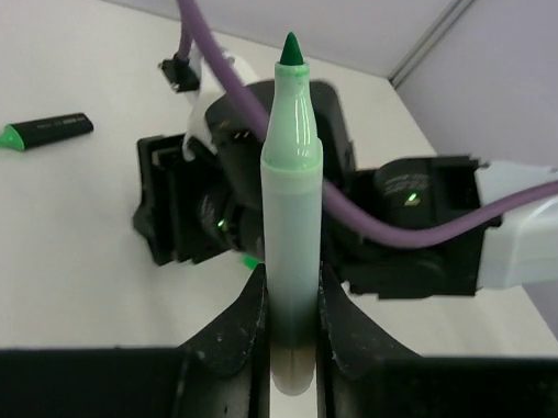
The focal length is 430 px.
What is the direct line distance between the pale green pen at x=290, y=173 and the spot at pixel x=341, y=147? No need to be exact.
The actual distance between the pale green pen at x=290, y=173 and the spot at pixel x=341, y=147 is close to 5 inches.
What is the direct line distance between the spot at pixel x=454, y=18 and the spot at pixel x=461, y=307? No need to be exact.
The actual distance between the spot at pixel x=454, y=18 and the spot at pixel x=461, y=307 is close to 24 inches.
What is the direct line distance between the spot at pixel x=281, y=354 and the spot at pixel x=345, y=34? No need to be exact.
The actual distance between the spot at pixel x=281, y=354 and the spot at pixel x=345, y=34 is close to 33 inches.
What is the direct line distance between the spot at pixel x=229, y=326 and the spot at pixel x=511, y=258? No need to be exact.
The actual distance between the spot at pixel x=229, y=326 and the spot at pixel x=511, y=258 is close to 7 inches.
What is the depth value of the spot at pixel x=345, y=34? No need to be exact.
Relative to the camera, the spot at pixel x=345, y=34 sits at a depth of 33 inches.
